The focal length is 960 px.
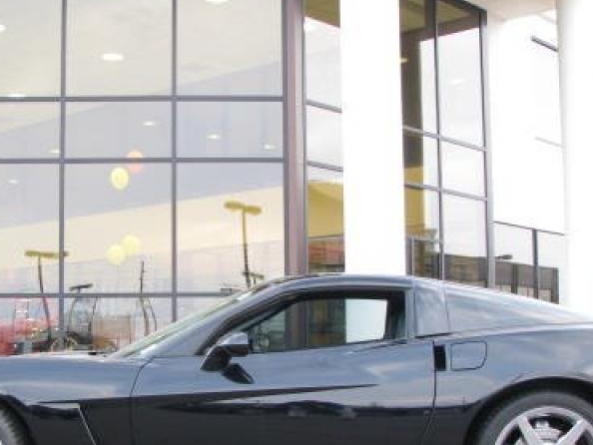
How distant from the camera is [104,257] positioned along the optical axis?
14.1 metres

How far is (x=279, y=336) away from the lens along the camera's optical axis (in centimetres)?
641

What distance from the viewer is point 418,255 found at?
1701 centimetres

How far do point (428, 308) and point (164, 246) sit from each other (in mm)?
9770

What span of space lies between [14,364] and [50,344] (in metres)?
9.68

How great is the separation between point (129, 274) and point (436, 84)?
23.5 ft

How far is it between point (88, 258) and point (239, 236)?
227cm

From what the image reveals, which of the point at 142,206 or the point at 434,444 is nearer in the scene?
the point at 434,444

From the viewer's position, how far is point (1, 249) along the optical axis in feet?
46.1

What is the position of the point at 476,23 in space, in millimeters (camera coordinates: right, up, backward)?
(3475, 3845, -19215)

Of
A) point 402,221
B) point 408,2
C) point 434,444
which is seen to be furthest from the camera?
point 408,2

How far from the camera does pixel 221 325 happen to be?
4741 mm

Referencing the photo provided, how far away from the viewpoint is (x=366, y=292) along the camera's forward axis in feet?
16.1

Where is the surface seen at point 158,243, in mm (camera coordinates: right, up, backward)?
(-2062, -319, -14275)

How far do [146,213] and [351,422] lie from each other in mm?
10227

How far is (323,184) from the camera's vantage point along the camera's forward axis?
15.0m

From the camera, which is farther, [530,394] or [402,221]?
[402,221]

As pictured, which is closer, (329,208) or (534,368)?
(534,368)

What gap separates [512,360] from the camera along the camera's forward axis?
4.64m

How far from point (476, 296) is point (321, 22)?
11137mm

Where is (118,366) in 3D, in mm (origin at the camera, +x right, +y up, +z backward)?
(-865, -700, -4606)

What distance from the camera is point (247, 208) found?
14.6 metres

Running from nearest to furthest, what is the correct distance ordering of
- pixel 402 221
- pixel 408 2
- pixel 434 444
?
pixel 434 444 < pixel 402 221 < pixel 408 2
